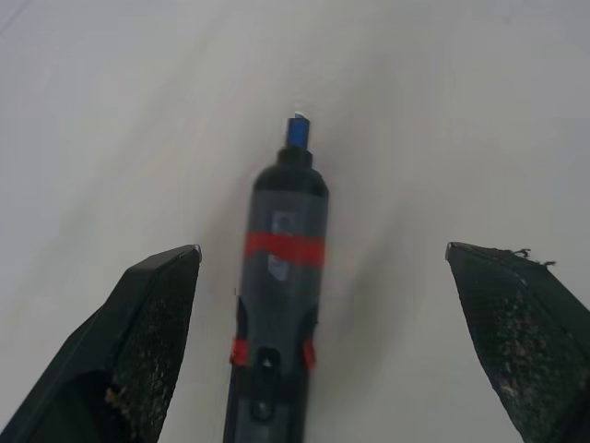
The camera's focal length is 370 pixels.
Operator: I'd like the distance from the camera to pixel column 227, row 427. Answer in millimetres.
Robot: 137 millimetres
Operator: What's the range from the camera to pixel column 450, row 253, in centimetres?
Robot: 10.1 centimetres
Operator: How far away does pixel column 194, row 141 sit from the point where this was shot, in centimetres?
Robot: 17.6 centimetres
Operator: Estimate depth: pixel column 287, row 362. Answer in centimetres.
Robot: 13.5 centimetres
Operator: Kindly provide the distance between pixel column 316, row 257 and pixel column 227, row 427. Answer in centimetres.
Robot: 7.2 centimetres
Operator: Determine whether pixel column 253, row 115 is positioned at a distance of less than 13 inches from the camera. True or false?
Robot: True
